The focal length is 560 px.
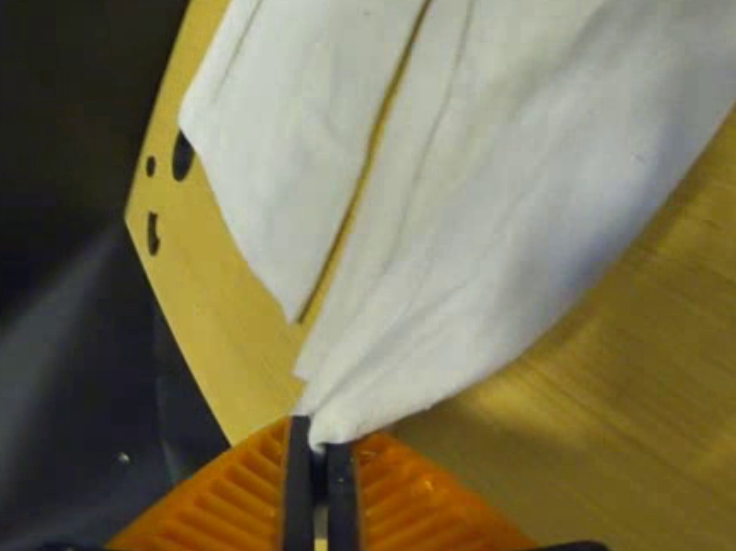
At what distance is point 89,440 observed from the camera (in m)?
0.551

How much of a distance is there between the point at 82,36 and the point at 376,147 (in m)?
0.358

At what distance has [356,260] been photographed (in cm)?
25.7

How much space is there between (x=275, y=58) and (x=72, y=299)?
1.317 ft

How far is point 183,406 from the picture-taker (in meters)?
0.615

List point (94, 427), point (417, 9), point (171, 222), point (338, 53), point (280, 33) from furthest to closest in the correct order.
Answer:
1. point (94, 427)
2. point (171, 222)
3. point (280, 33)
4. point (338, 53)
5. point (417, 9)

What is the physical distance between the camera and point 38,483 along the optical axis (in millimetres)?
504

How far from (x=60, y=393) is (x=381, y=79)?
0.528 meters

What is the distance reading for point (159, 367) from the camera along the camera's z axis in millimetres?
609

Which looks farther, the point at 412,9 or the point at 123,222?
the point at 123,222

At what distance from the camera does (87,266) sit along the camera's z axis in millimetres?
558

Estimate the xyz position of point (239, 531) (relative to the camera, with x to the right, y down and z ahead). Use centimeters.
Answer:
(-2.2, 5.5, 9.0)

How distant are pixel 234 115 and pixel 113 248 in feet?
0.996

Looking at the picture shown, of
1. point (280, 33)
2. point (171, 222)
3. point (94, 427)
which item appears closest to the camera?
point (280, 33)

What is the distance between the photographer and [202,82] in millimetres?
411

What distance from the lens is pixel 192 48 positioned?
0.453 m

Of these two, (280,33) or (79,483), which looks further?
(79,483)

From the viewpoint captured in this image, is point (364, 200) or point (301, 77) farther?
point (301, 77)

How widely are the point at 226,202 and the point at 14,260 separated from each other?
11.85 inches

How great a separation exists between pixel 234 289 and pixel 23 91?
11.65 inches

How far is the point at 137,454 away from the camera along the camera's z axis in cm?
57.9

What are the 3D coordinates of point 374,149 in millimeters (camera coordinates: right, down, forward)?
(4, -68, 253)

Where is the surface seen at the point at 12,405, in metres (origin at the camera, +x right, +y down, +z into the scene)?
(-0.383, 0.185, 0.502)
